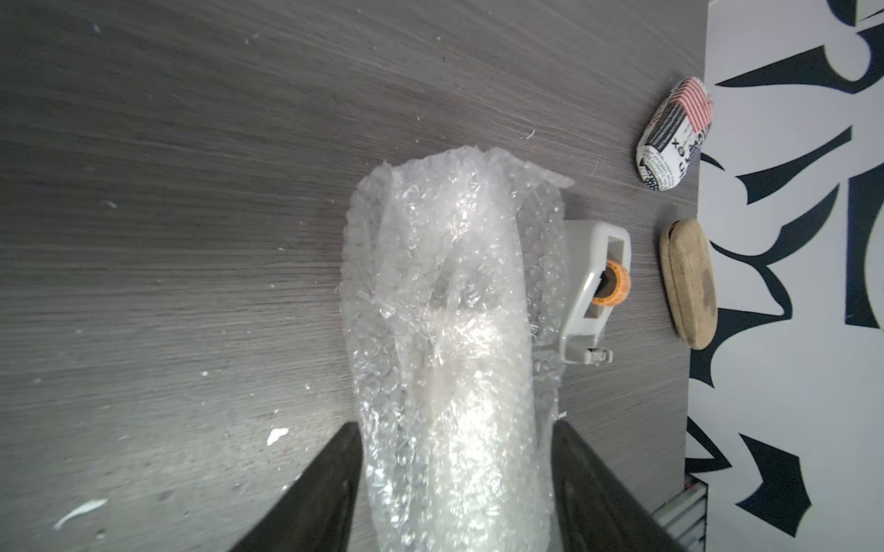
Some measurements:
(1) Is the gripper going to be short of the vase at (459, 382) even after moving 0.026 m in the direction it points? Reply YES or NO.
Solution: YES
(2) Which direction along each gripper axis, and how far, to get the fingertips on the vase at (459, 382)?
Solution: 0.007 m to the right, 0.022 m down, 0.045 m forward
